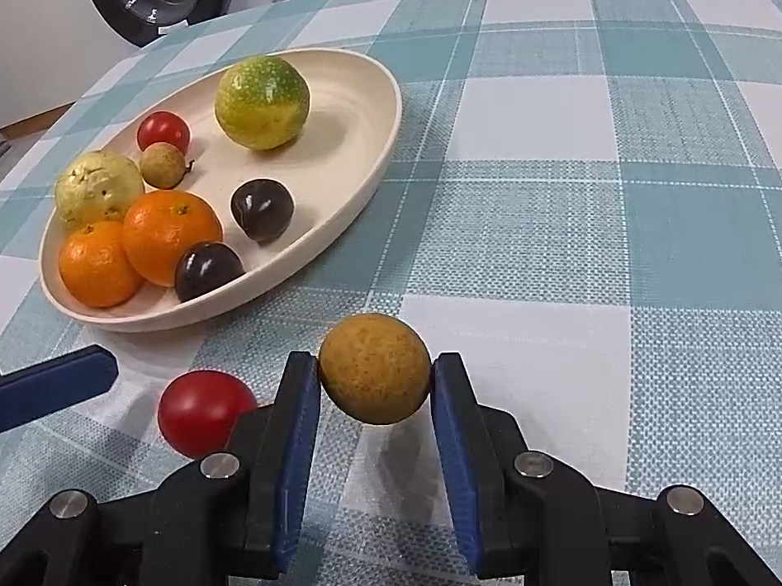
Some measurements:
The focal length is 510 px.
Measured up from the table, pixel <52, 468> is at 0 mm.
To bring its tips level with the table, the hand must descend 20 mm.
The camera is 134 mm above the table.
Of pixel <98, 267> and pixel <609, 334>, pixel <98, 267> is higher.
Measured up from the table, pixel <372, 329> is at 41 mm.
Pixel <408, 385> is 33 mm above the table.
